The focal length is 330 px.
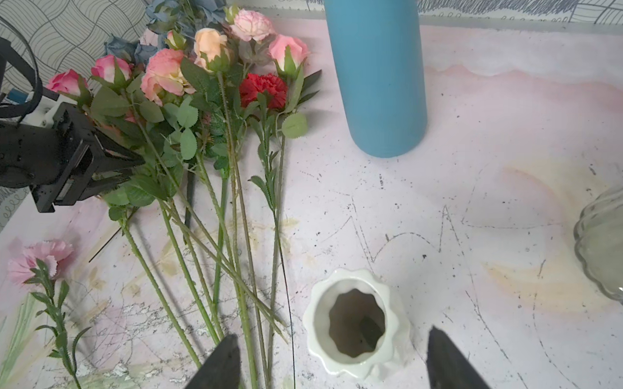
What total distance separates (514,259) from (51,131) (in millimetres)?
489

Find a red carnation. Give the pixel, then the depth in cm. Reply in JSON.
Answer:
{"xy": [264, 89], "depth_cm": 44.2}

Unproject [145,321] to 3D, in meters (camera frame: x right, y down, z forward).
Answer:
(-0.201, 0.142, 0.422)

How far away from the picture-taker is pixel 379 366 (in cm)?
17.9

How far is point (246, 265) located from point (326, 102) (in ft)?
0.780

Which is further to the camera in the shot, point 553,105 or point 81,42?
point 81,42

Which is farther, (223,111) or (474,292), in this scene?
(223,111)

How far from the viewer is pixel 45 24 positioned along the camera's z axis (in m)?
0.585

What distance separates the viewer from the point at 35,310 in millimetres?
482

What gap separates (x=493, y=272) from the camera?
324 millimetres

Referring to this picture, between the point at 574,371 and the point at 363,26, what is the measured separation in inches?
12.72

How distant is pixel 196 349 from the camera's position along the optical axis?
389 millimetres

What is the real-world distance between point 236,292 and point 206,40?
30.6 cm

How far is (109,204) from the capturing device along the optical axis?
458 millimetres

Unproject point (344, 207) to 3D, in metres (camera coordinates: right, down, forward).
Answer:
(0.042, 0.013, 0.399)

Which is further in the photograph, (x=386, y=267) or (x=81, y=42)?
(x=81, y=42)

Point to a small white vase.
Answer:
(351, 327)

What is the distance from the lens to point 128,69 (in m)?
0.508

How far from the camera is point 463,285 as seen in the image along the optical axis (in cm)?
32.8
